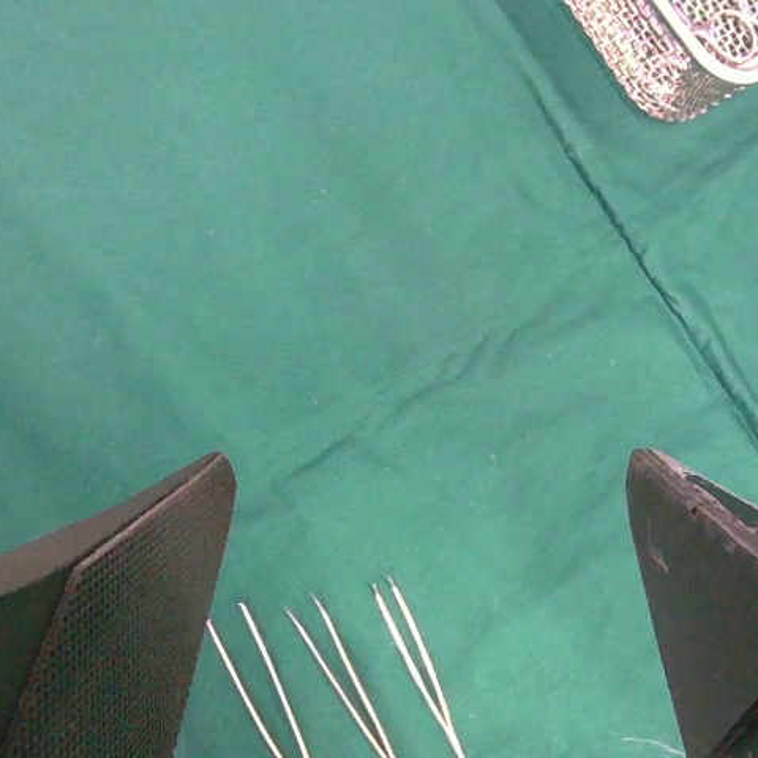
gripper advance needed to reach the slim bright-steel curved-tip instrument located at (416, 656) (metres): 0.03
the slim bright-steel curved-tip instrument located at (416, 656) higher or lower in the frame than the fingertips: lower
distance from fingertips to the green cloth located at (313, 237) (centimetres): 22
